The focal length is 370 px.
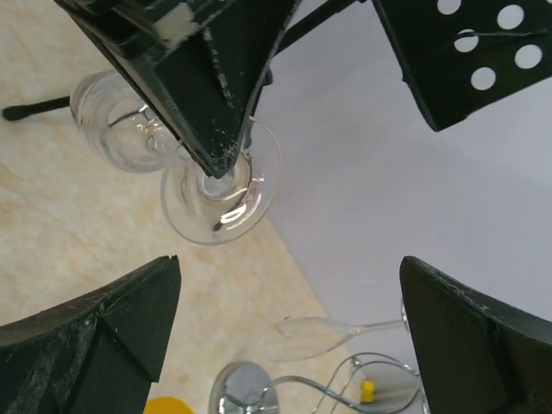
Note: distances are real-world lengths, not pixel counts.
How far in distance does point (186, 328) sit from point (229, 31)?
0.533 metres

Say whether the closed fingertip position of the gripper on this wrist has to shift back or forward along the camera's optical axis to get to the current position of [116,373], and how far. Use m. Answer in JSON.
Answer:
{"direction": "back", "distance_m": 0.053}

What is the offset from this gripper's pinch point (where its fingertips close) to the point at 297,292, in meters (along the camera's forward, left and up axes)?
(0.721, -0.048, -0.179)

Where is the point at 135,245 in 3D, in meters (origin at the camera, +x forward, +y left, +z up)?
(0.570, 0.209, -0.058)

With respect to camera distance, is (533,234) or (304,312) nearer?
(533,234)

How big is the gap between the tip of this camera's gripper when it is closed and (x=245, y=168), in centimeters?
5.8

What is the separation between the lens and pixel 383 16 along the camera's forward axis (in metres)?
0.391

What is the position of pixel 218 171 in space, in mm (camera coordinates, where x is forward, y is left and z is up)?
(171, 26, 16)

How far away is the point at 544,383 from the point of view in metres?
0.059

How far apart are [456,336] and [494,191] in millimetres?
702

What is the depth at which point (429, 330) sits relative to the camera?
112mm

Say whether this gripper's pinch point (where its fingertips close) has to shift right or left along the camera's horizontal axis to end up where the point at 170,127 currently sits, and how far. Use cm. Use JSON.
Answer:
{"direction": "left", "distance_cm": 4.7}

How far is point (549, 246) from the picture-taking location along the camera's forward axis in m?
0.681

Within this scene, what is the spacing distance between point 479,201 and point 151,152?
664mm

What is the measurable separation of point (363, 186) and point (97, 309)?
0.732 meters

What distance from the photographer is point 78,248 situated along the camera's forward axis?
19.64 inches

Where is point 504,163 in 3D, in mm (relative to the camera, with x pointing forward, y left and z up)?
(662, -423, 80)

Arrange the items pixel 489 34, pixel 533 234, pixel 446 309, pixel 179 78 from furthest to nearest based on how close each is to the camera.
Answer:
pixel 533 234, pixel 489 34, pixel 179 78, pixel 446 309

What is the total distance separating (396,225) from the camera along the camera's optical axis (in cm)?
78.8

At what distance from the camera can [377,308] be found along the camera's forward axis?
88.5 cm

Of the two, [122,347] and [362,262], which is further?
[362,262]

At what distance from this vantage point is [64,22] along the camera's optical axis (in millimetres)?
625

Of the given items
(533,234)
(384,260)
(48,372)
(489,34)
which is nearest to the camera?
(48,372)

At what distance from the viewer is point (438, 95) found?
382 mm

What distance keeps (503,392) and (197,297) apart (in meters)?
0.592

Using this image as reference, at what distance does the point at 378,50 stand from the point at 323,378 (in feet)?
2.256

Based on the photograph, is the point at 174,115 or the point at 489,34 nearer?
the point at 174,115
